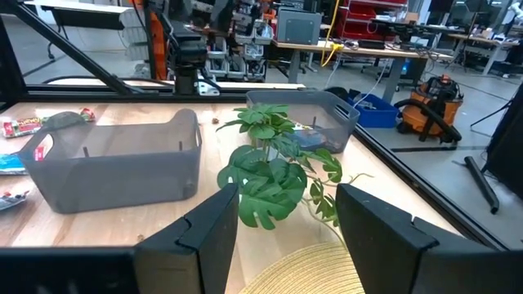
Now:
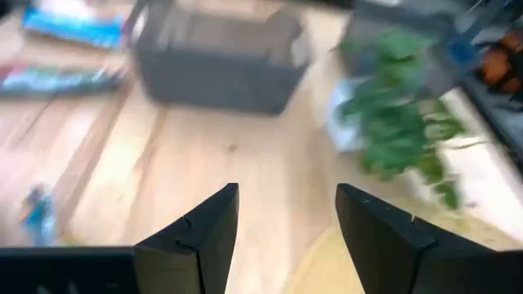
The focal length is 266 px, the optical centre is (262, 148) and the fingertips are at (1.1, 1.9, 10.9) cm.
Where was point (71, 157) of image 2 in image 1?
out of view
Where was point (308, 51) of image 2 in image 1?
[200, 135]
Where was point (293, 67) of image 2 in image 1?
[195, 151]
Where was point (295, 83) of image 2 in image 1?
[197, 164]
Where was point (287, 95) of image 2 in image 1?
[189, 176]
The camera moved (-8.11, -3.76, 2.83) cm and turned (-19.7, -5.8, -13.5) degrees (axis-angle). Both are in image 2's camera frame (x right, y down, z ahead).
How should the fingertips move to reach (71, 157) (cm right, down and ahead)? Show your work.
Match in image 1: out of view, so can't triangulate
Estimated depth ≈ 24.7 cm
Right of the camera ≈ -18.0 cm
Down from the camera ≈ 0.8 cm
Offset = (right, down, depth) - fingertips = (-18.0, 0.8, 24.7) - (1.1, 1.9, 10.9) = (-19.1, -1.1, 13.8) cm
Would closing now pinch that exact spot? no
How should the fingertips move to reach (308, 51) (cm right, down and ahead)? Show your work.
Match in image 1: (200, 135)
Lens distortion: small
Corrected for the turn = (200, 135) rotated by (19.7, 5.8, 13.5) degrees = (240, 27)
Disparity in x = 240 - 308 = -68 px
Pixels from centre = 240 - 262 = -22 px
Depth = (focal length * move right - pixels from centre * move ahead) / disparity = (266 * (-8.11) - (-22) * 2.83) / (-68) = (-2157.26 - (-62.26)) / (-68) = -2095 / (-68) = 30.8 cm
Right of the camera = (x - centre x) * depth / focal length = (308 - 262) * 30.8 / 266 = 5.3 cm
Down from the camera = (y - centre y) * depth / focal length = (51 - 148) * 30.8 / 266 = -11.2 cm
Offset = (right, down, depth) - fingertips = (5.3, -11.2, 30.8) - (1.1, 1.9, 10.9) = (4.2, -13.1, 19.9) cm
Would closing now pinch that exact spot? no
